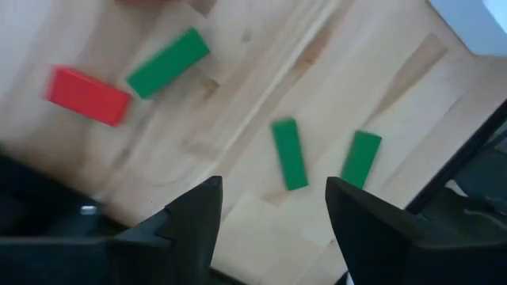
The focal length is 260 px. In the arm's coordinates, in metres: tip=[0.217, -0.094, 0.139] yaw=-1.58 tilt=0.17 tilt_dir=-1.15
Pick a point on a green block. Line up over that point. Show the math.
Green block: at (168, 62)
Where the gripper would land: (242, 120)
Gap right in the picture ~ -0.065 m
Gap up in the picture ~ 0.056 m
Picture right, in the arm's axes = (cos(yaw), sin(yaw)) = (cos(-1.58), sin(-1.58)) = (-0.009, -1.000)
Picture up, in the arm's axes = (-sin(yaw), cos(yaw)) = (1.000, -0.009)
Move = gap right * picture right + gap up * picture up = -0.065 * (-0.009, -1.000) + 0.056 * (1.000, -0.009) = (0.057, 0.064) m
New position = tip + move = (0.217, -0.094) + (0.057, 0.064) = (0.274, -0.030) m
Length of the move = sqrt(0.057**2 + 0.064**2) = 0.086 m
Lined up before the move (within 0.02 m)? 0.086 >= 0.02, so no
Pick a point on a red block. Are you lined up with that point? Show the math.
Red block: at (88, 95)
Where the gripper would land: (242, 120)
Gap right in the picture ~ -0.135 m
Gap up in the picture ~ 0.029 m
Picture right, in the arm's axes = (cos(yaw), sin(yaw)) = (cos(-1.58), sin(-1.58)) = (-0.009, -1.000)
Picture up, in the arm's axes = (-sin(yaw), cos(yaw)) = (1.000, -0.009)
Move = gap right * picture right + gap up * picture up = -0.135 * (-0.009, -1.000) + 0.029 * (1.000, -0.009) = (0.030, 0.135) m
New position = tip + move = (0.217, -0.094) + (0.030, 0.135) = (0.247, 0.041) m
Length of the move = sqrt(0.030**2 + 0.135**2) = 0.138 m
Lined up (within 0.02 m)? 0.138 >= 0.02, so no
